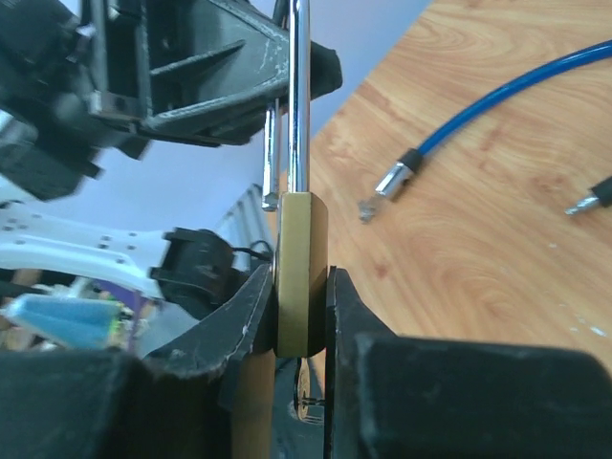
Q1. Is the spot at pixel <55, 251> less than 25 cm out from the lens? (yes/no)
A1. No

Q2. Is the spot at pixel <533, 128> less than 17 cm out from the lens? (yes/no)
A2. No

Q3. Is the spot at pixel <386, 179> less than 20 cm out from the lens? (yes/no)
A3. No

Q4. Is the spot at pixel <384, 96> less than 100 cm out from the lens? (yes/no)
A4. Yes

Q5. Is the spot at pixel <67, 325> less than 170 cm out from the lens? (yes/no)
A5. Yes

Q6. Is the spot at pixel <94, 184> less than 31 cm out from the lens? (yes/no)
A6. No

